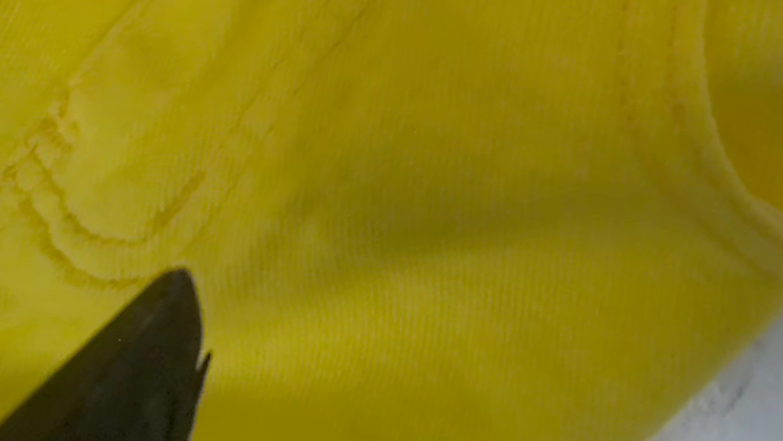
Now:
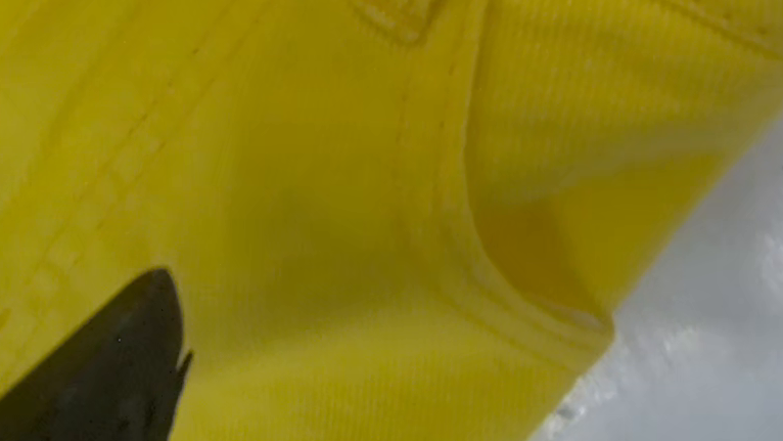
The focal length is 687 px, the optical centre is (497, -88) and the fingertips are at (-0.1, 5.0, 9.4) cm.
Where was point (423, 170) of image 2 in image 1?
[654, 42]
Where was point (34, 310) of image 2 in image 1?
[228, 173]
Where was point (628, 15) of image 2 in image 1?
out of view
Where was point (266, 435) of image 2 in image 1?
[451, 326]
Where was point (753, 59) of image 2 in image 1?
out of view
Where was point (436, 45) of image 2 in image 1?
out of view
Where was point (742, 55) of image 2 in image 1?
out of view
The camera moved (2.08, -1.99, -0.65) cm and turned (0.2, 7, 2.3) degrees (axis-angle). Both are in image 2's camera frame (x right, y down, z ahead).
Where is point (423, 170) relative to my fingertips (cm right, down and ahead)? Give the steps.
In image 1: (654, 42)
Lens distortion: small
Without the rotation = (654, 42) rotated by (-0.2, -7, -2.3) degrees = (573, 37)
Shift in x = 573 - 423 = 150 px
Pixels from centre = 573 - 497 = 76 px
Depth = (focal length × move right - pixels from centre × move ahead) / shift = (687 × 2.08 - 76 × (-0.65)) / 150 = (1428.96 - (-49.4)) / 150 = 1478.36 / 150 = 9.9 cm
Right of the camera ≈ -1.1 cm
Down from the camera ≈ 3.5 cm
From the fingertips = (right, down, depth) - fingertips = (-1.1, 3.5, 9.9) - (-0.1, 5.0, 9.4) = (-1.0, -1.5, 0.5) cm
If I closed now, would that point be between the fingertips? maybe
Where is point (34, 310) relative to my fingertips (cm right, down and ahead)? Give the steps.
In image 1: (228, 173)
Lens distortion: small
Without the rotation = (228, 173) rotated by (-0.2, -7, -2.3) degrees = (137, 204)
Shift in y = 204 - 310 = -106 px
Pixels from centre = 204 - (-88) = 292 px
Depth = (focal length × move down - pixels from centre × move ahead) / shift = (687 × (-1.99) - 292 × (-0.65)) / (-106) = (-1367.13 - (-189.8)) / (-106) = -1177.33 / (-106) = 11.1 cm
Right of the camera ≈ -7.5 cm
Down from the camera ≈ 6.0 cm
From the fingertips = (right, down, depth) - fingertips = (-7.5, 6.0, 11.1) - (-0.1, 5.0, 9.4) = (-7.4, 1.0, 1.7) cm
If I closed now, would that point be between the fingertips? no
